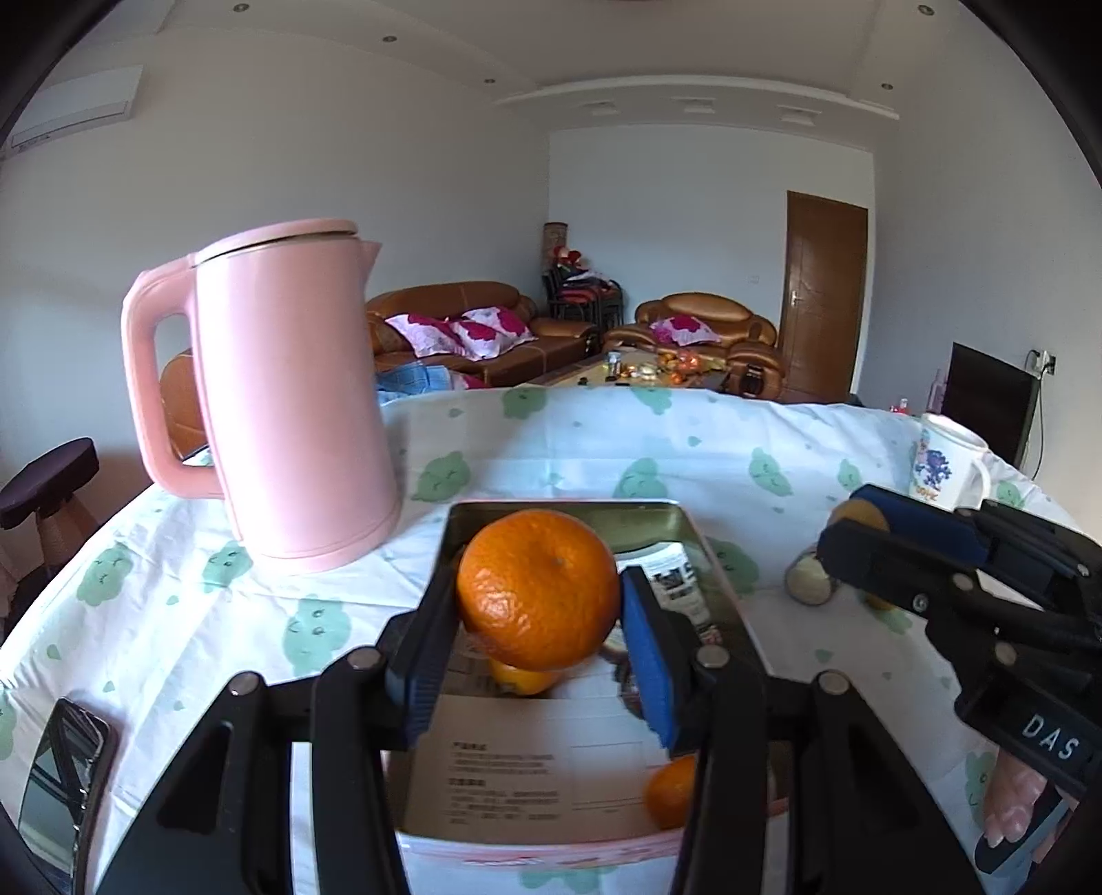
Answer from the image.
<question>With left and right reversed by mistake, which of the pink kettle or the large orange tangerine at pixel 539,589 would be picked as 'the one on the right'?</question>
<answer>the pink kettle</answer>
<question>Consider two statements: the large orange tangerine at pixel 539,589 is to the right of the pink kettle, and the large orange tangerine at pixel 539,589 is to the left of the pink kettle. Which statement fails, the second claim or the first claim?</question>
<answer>the second claim</answer>
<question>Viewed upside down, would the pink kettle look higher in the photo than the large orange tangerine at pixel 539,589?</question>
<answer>no</answer>
